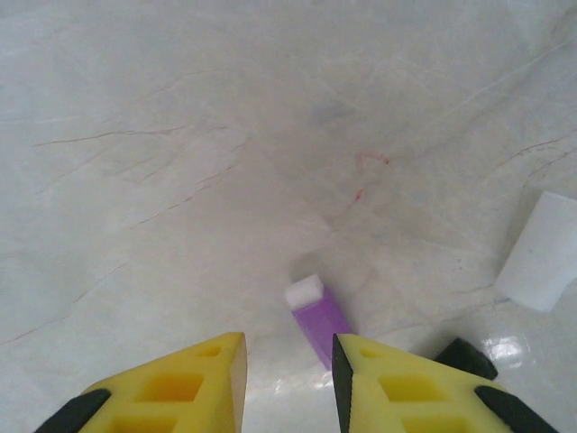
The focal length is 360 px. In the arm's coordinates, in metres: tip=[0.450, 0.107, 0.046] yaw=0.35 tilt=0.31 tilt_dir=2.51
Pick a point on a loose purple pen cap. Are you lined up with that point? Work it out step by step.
Loose purple pen cap: pixel (320, 320)
Going straight down, the gripper lands at: (302, 310)
Offset right in the picture ≈ 0.006 m
Offset up in the picture ≈ -0.003 m
Picture right, in the arm's axes = (cos(yaw), sin(yaw)) = (cos(0.35), sin(0.35)) = (0.939, 0.343)
Picture up, in the arm's axes = (-sin(yaw), cos(yaw)) = (-0.343, 0.939)
Move = offset right * picture right + offset up * picture up = 0.006 * (0.939, 0.343) + (-0.003) * (-0.343, 0.939) = (0.007, -0.001) m
Target = tip + move = (0.450, 0.107) + (0.007, -0.001) = (0.457, 0.106) m
Length of the move = sqrt(0.007^2 + (-0.001)^2) = 0.007 m
Lined up (within 0.02 m)? 0.007 < 0.02, so yes
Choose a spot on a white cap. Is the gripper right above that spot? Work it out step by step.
White cap: pixel (539, 253)
Going straight down, the gripper lands at: (302, 310)
Offset right in the picture ≈ 0.065 m
Offset up in the picture ≈ 0.023 m
Picture right, in the arm's axes = (cos(yaw), sin(yaw)) = (cos(0.35), sin(0.35)) = (0.939, 0.343)
Picture up, in the arm's axes = (-sin(yaw), cos(yaw)) = (-0.343, 0.939)
Move = offset right * picture right + offset up * picture up = 0.065 * (0.939, 0.343) + 0.023 * (-0.343, 0.939) = (0.053, 0.044) m
Target = tip + move = (0.450, 0.107) + (0.053, 0.044) = (0.503, 0.151) m
Length of the move = sqrt(0.053^2 + 0.044^2) = 0.069 m
Lined up (within 0.02 m)? 0.069 >= 0.02, so no
